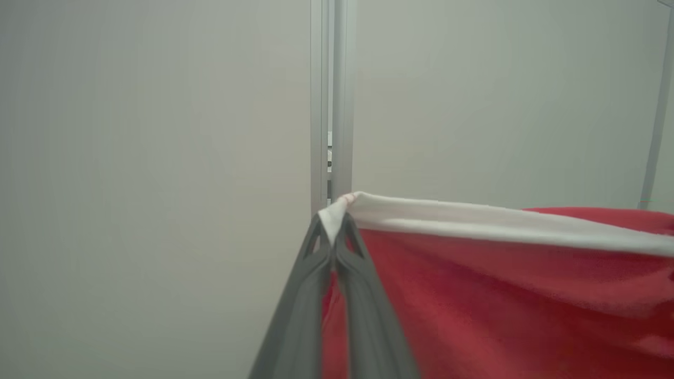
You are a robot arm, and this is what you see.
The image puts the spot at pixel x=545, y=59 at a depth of forty-six centimetres.
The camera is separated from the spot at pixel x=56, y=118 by thirty-two centimetres.
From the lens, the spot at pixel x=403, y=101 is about forty-four centimetres away.
